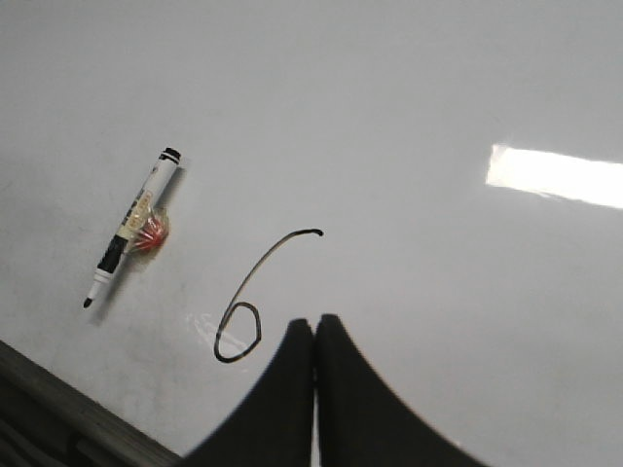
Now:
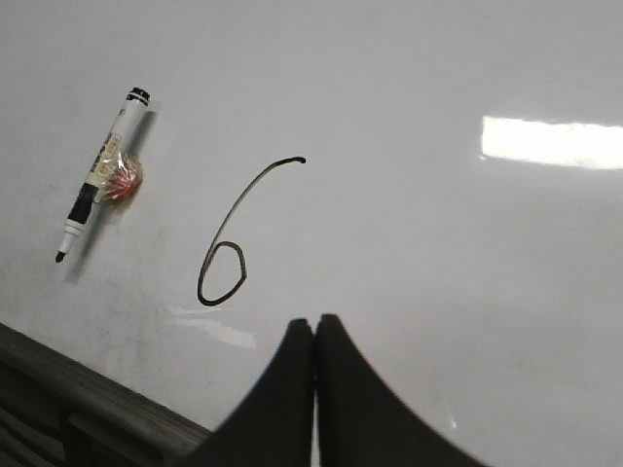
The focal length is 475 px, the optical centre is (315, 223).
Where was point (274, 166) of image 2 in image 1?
[292, 235]
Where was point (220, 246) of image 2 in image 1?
[238, 306]
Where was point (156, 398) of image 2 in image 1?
[169, 446]
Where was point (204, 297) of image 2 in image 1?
[221, 353]
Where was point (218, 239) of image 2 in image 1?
[237, 299]
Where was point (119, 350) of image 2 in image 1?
[137, 396]
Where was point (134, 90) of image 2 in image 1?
[167, 151]
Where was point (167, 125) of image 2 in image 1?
[195, 183]
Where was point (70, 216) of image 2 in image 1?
[100, 265]
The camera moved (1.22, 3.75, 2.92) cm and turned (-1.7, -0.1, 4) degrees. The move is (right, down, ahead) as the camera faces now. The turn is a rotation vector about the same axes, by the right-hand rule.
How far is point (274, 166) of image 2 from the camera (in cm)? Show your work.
Same point in image 1: (292, 235)
Lens distortion: small
Corrected for the turn = (292, 235) rotated by (1.7, 0.1, -4) degrees = (293, 222)
Disparity in y = 222 - 166 = 56 px
Pixels from centre = 222 - 223 = -1 px
Depth = (focal length · move down - pixels from centre · move ahead) / disparity = (475 · 3.75 - (-1) · 2.92) / 56 = (1781.25 - (-2.92)) / 56 = 1784.17 / 56 = 31.9 cm
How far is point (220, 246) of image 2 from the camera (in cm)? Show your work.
Same point in image 1: (238, 306)
Lens distortion: small
Corrected for the turn = (238, 306) rotated by (1.7, 0.1, -4) degrees = (245, 297)
Disparity in y = 297 - 246 = 51 px
Pixels from centre = 297 - 223 = 74 px
Depth = (focal length · move down - pixels from centre · move ahead) / disparity = (475 · 3.75 - 74 · 2.92) / 51 = (1781.25 - 216.08) / 51 = 1565.17 / 51 = 30.7 cm
